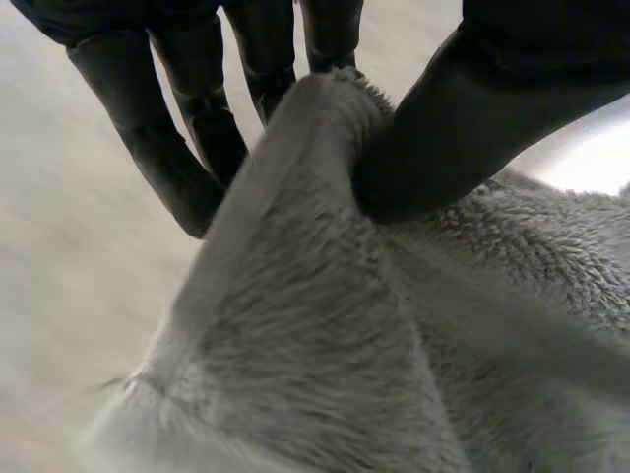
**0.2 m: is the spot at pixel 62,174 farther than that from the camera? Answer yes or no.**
Yes

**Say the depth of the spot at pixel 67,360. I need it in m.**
0.532 m

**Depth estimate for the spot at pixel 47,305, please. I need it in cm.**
52.7 cm

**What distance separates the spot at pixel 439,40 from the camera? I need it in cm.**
71.4 cm

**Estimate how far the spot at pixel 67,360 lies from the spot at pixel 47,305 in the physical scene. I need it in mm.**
80 mm

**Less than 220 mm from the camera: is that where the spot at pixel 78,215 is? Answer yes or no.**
No

